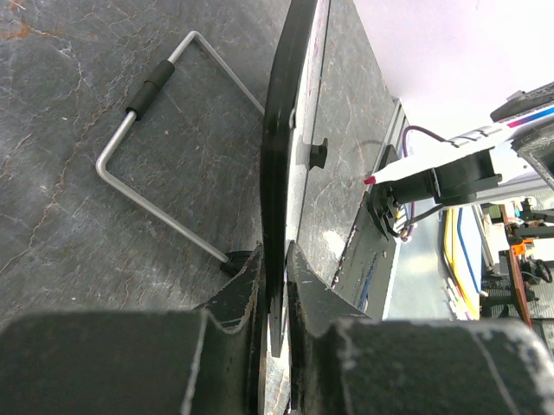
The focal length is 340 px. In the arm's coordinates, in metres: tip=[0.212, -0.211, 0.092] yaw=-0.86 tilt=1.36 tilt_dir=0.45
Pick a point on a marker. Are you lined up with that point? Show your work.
Marker: pixel (407, 173)
Spot straight below the gripper: (164, 276)
Gap right in the picture: about 0.031 m
Gap up in the picture: about 0.035 m
Picture right, in the arm's axes = (cos(yaw), sin(yaw)) = (cos(-0.86), sin(-0.86)) = (0.652, -0.758)
Picture up, in the arm's axes = (-sin(yaw), cos(yaw)) = (0.758, 0.652)
Move = gap right * picture right + gap up * picture up = 0.031 * (0.652, -0.758) + 0.035 * (0.758, 0.652) = (0.047, -0.001) m
New position = tip + move = (0.212, -0.211) + (0.047, -0.001) = (0.259, -0.212) m
Distance to move = sqrt(0.047^2 + (-0.001)^2) = 0.047 m
Lined up (within 0.02 m)? 0.047 >= 0.02, so no
